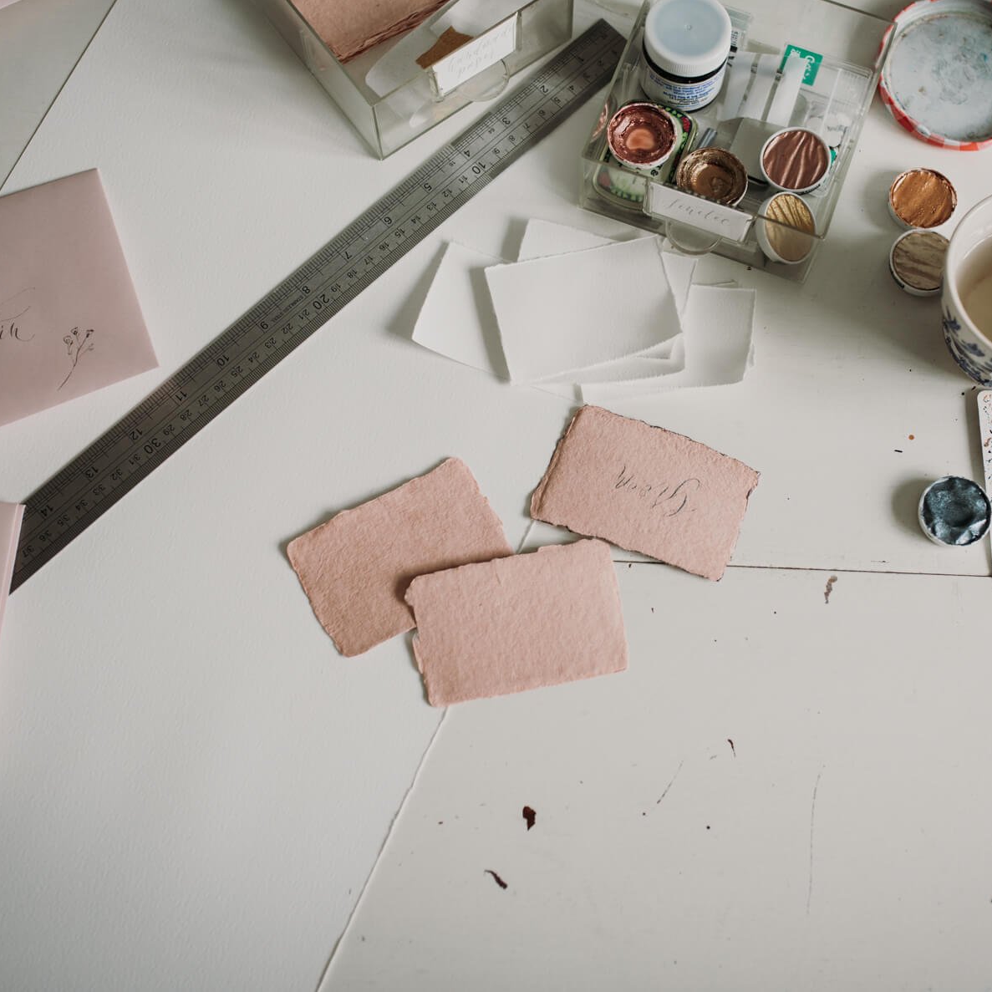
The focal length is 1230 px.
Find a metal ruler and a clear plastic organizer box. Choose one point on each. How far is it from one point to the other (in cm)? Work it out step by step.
Metal ruler: at (307, 298), depth ≈ 52.9 cm
Clear plastic organizer box: at (745, 115), depth ≈ 54.1 cm
Offset across the image ≈ 20.6 cm
Depth offset = 54.1 − 52.9 = 1.2 cm
Total distance = √(offset across the image² + depth offset²) = √(20.6² + 1.2²) = 20.6 cm
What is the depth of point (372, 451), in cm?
51.5
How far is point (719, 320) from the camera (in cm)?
52.8
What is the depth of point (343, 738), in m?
0.486
